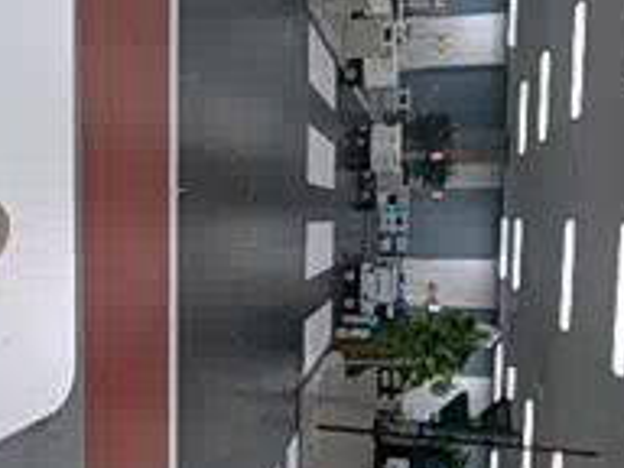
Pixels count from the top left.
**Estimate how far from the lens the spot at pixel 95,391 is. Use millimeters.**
Its depth is about 2477mm.

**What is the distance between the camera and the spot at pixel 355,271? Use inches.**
Maybe 426.8in.

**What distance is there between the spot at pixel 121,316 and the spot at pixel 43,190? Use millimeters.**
The distance is about 2252mm.

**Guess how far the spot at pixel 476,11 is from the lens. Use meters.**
Roughly 13.556m.

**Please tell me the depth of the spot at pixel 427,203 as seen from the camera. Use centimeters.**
1449.3cm, roughly.

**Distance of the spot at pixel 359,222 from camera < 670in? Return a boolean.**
true

